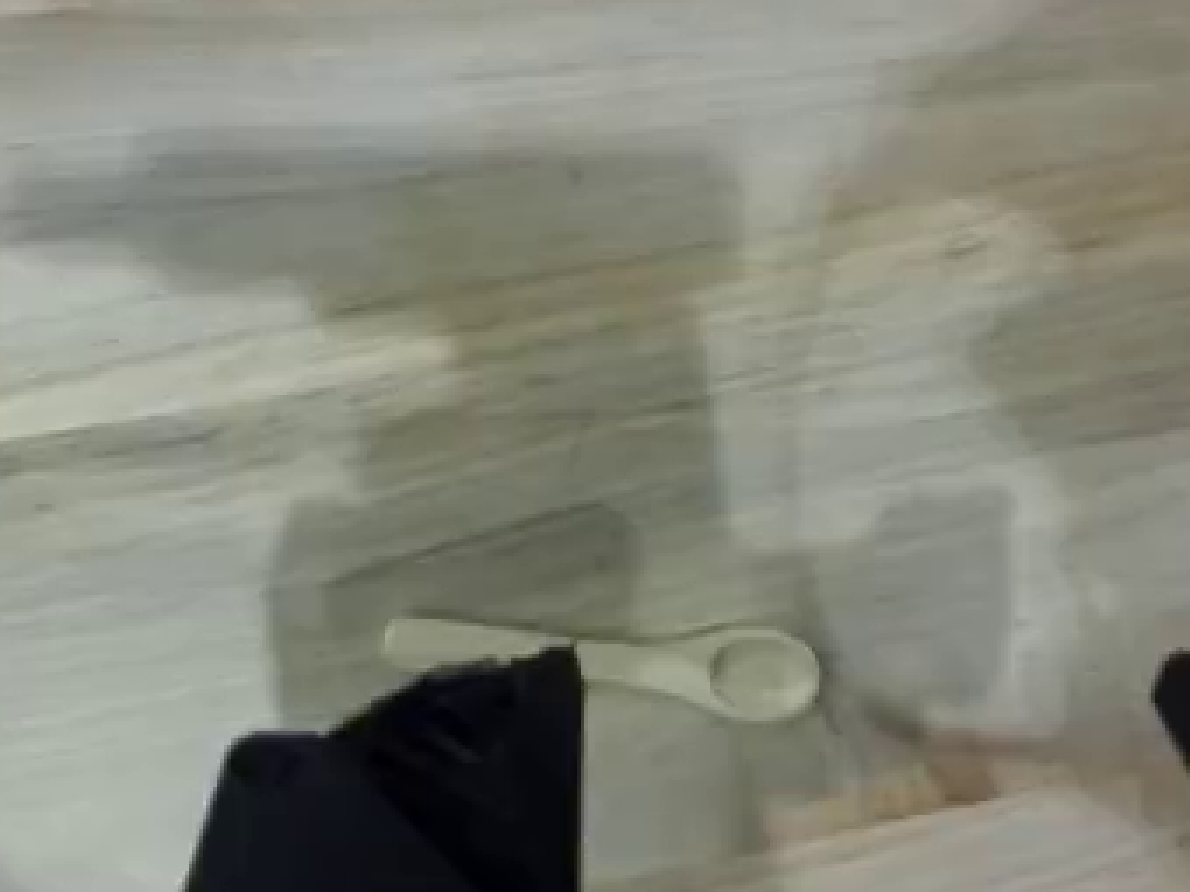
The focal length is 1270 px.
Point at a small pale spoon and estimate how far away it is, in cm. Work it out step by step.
Pixel: (631, 662)
Edges: (383, 641), (819, 680)
Size in the image = sqrt((819 - 383)**2 + (680 - 641)**2) = 438 px
True size ~ 11.3 cm
Depth = focal length * true size / size in the image = 1270 * 11.3 / 438 = 32.8 cm
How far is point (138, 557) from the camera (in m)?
0.31
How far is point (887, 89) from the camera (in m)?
0.32
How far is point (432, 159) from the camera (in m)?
0.30
